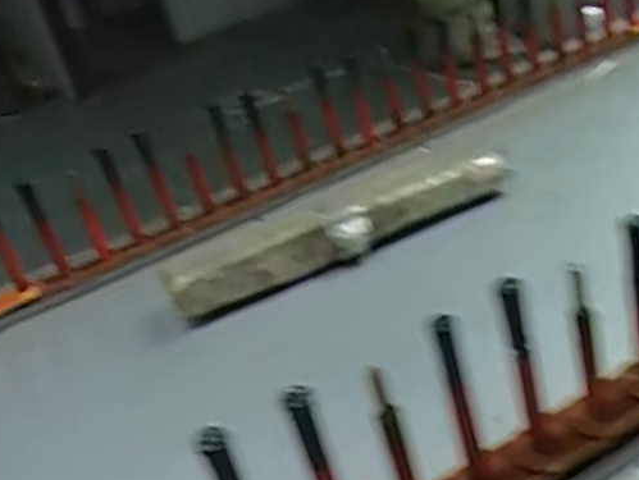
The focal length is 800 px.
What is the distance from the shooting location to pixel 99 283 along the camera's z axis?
1016 millimetres

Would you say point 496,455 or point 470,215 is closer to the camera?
point 496,455

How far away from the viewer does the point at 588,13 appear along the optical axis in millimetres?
1199

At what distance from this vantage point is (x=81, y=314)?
100.0 cm

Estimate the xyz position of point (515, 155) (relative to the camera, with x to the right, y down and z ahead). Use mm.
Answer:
(231, -100, 943)

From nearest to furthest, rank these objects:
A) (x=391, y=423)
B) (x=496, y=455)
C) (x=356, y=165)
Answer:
(x=391, y=423)
(x=496, y=455)
(x=356, y=165)

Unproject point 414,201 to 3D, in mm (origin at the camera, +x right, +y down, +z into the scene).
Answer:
(106, -43, 895)

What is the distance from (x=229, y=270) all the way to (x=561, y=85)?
612 mm

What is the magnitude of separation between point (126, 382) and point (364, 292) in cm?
30.6

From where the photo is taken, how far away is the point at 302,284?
891 millimetres

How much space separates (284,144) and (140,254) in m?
0.267

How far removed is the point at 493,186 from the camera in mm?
917

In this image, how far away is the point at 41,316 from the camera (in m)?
0.992

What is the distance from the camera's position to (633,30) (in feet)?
3.945

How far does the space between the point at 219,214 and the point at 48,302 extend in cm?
23.8

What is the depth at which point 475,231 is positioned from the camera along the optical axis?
0.921 metres

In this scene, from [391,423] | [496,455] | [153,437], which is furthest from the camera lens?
[153,437]

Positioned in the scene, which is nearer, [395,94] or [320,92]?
[320,92]

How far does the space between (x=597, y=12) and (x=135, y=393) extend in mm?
866

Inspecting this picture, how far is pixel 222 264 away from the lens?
0.859 m

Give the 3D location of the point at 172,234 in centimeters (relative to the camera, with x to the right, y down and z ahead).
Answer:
(-18.7, -0.7, 102.8)

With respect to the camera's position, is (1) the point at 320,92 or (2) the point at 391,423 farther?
(1) the point at 320,92

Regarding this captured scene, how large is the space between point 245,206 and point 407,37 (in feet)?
1.031
